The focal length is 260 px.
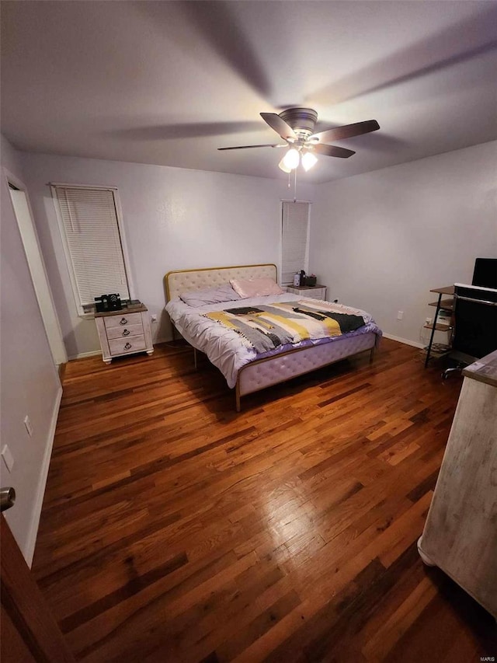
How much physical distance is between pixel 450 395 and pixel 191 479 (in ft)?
8.52

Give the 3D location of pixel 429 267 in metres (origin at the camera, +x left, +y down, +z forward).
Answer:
(-2.41, -0.85, 3.51)

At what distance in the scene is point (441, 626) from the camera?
109cm

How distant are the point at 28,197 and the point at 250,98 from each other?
268 cm

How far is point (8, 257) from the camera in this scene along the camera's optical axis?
1.91 metres

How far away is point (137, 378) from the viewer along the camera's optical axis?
3064 mm

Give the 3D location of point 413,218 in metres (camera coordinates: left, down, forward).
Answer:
(-2.23, -1.53, 3.57)

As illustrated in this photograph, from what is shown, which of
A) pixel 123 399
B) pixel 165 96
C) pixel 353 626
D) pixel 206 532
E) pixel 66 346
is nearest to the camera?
pixel 353 626

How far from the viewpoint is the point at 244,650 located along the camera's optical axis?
103 cm

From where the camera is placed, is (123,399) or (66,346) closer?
(123,399)

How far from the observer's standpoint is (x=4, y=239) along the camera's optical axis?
1903 mm

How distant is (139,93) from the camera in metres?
1.80

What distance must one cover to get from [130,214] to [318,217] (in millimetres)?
3274

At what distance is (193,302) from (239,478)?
7.91 ft

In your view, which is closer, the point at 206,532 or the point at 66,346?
the point at 206,532

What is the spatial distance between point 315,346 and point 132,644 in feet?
7.66

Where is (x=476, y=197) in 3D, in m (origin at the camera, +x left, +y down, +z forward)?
(-2.58, -1.51, 2.99)

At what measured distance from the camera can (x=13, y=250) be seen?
2.06 meters

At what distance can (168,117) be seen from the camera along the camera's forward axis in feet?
7.06

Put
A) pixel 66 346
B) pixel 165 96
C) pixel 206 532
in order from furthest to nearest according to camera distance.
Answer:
pixel 66 346 > pixel 165 96 > pixel 206 532

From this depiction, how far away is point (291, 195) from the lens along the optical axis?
15.5 ft

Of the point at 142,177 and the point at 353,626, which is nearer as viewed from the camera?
the point at 353,626

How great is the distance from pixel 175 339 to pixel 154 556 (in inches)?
122
